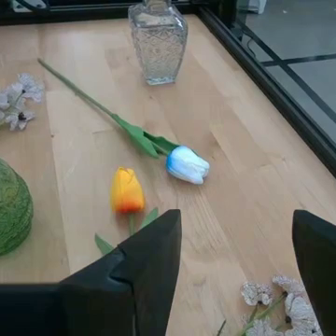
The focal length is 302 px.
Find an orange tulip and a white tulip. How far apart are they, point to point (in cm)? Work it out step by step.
Orange tulip: pixel (127, 190), depth ≈ 27.5 cm
White tulip: pixel (189, 163), depth ≈ 31.6 cm
Difference in the image plane ≈ 5.9 cm
Depth difference = 31.6 − 27.5 = 4.1 cm
Straight-line distance = √(difference in the image plane² + depth difference²) = √(5.9² + 4.1²) = 7.2 cm
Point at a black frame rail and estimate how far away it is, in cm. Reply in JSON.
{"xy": [302, 111], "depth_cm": 40.6}
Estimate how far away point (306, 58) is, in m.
2.33
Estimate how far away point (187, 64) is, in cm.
48.8
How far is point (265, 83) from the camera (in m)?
0.45
